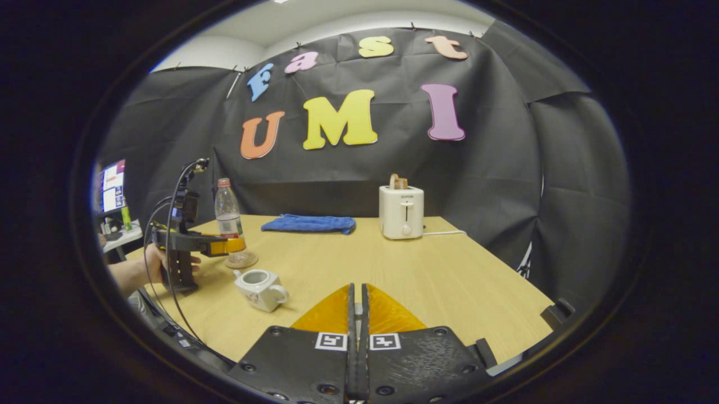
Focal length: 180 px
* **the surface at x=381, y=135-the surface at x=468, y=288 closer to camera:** surface at x=468, y=288
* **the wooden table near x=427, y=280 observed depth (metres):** 0.288
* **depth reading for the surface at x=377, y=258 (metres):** 0.409
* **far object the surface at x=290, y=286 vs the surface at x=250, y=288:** surface at x=290, y=286
